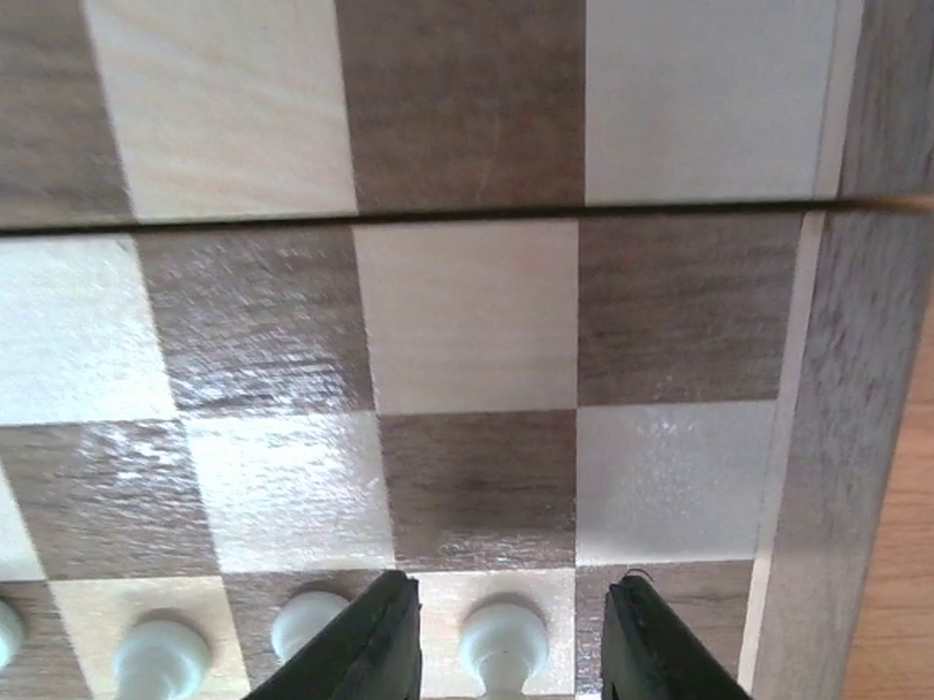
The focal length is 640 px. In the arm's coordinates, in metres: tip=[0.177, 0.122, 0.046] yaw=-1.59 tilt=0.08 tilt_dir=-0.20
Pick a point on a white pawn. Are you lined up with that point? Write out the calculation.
White pawn: pixel (504, 647)
Going straight down, the gripper lands at: (518, 557)
Error right in the image ≈ -0.003 m
Error up in the image ≈ -0.013 m
Image right, in the arm's axes = (cos(yaw), sin(yaw)) = (cos(-1.59), sin(-1.59)) = (-0.019, -1.000)
Image up, in the arm's axes = (-sin(yaw), cos(yaw)) = (1.000, -0.019)
Move = error right × image right + error up × image up = -0.003 × (-0.019, -1.000) + (-0.013) × (1.000, -0.019) = (-0.013, 0.003) m
Target = tip + move = (0.177, 0.122) + (-0.013, 0.003) = (0.164, 0.125) m
Distance to move = √((-0.013)² + 0.003²) = 0.013 m
Lined up (within 0.02 m)? 0.013 < 0.02, so yes
